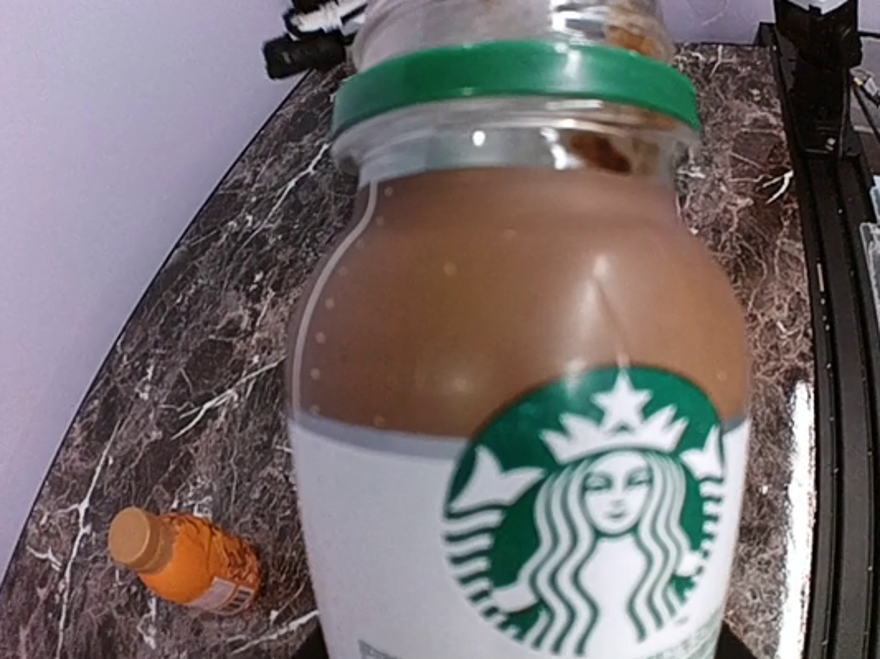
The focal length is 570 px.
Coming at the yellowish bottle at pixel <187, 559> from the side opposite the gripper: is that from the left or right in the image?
left
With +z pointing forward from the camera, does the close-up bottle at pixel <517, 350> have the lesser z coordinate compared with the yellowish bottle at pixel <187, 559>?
yes
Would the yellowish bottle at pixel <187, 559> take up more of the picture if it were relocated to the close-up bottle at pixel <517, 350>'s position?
yes
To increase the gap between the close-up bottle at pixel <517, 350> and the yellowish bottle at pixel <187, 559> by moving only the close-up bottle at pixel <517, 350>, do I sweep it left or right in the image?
right
